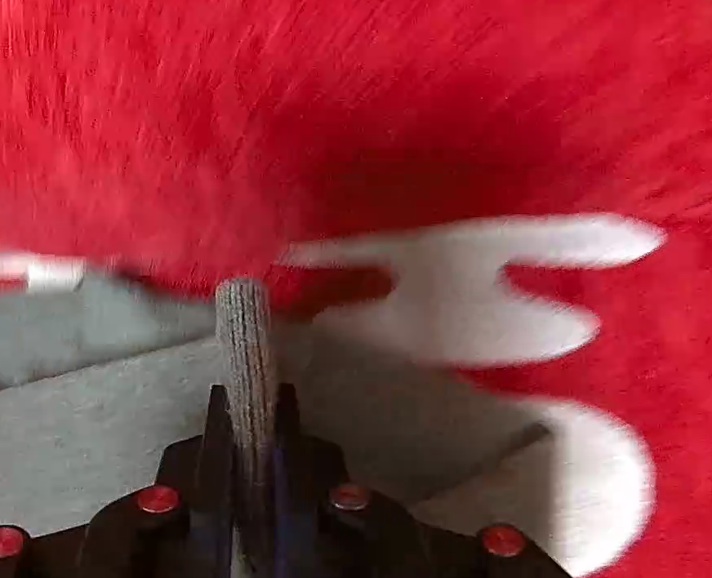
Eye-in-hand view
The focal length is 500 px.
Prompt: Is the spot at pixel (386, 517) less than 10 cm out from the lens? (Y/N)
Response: Y

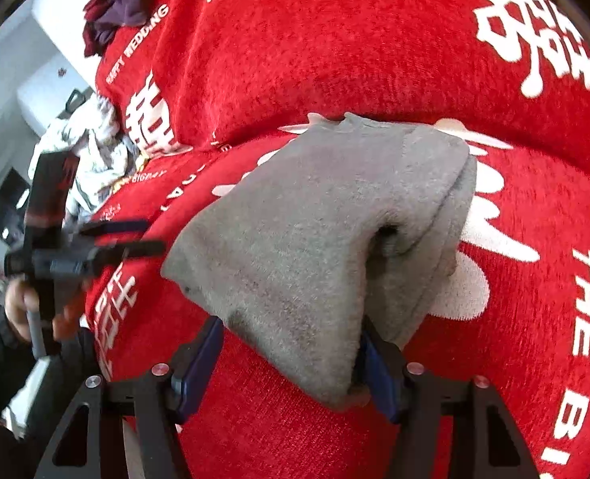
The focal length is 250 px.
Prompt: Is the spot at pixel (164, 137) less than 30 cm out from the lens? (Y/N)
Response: N

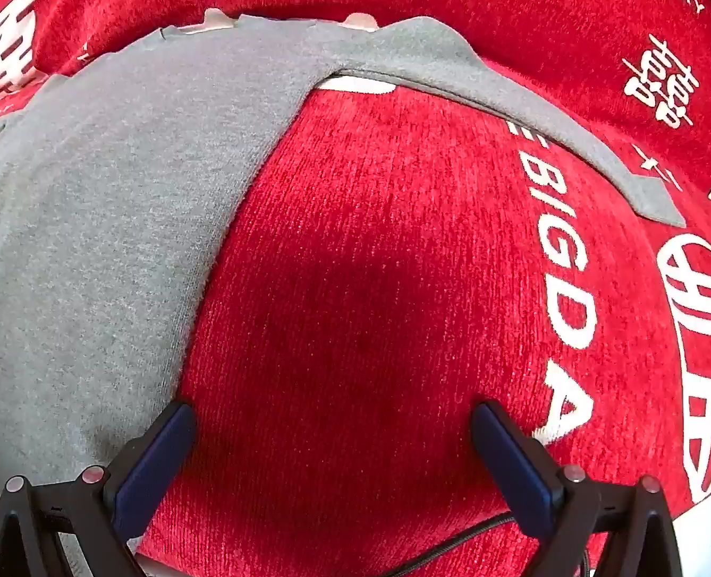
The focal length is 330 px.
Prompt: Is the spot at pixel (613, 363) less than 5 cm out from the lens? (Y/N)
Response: N

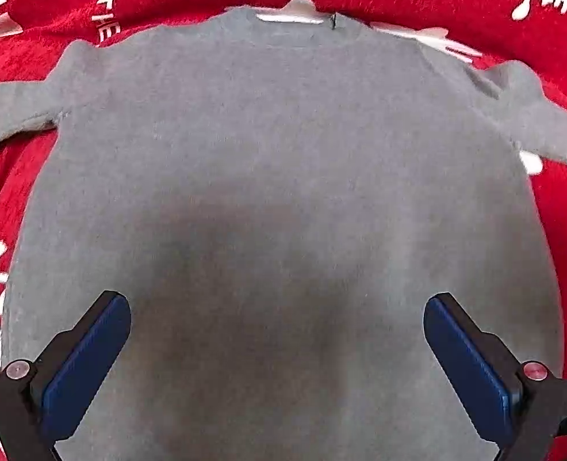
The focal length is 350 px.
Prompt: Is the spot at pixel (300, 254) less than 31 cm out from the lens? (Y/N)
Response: Y

